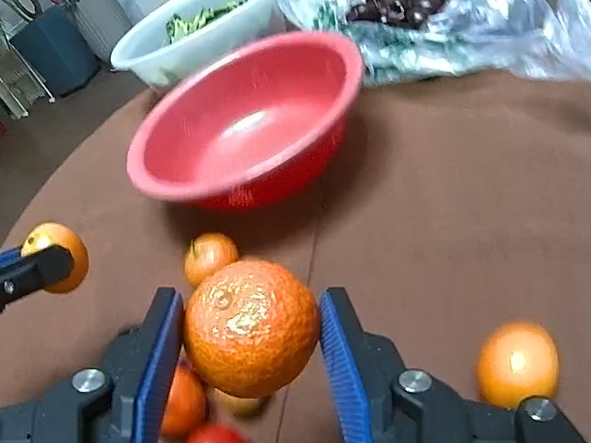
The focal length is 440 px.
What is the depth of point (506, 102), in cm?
27.7
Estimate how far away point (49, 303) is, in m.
0.354
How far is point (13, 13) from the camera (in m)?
2.512
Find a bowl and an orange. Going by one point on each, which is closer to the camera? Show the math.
Bowl: pixel (254, 127), depth ≈ 39.3 cm
Orange: pixel (249, 335), depth ≈ 10.8 cm
Compare the depths: 10.8 < 39.3
Closer to the camera: orange
